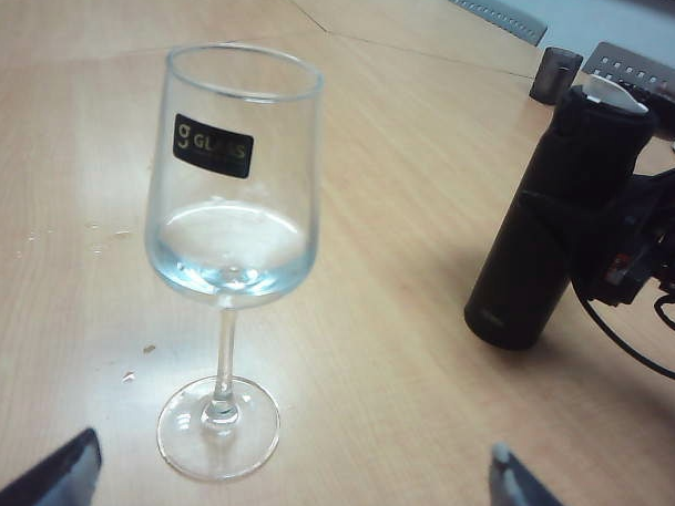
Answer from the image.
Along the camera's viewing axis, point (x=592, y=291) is 343mm out.
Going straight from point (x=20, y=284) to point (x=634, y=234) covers 432mm.
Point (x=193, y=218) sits 192mm from the camera.
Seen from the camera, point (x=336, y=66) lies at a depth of 984mm.
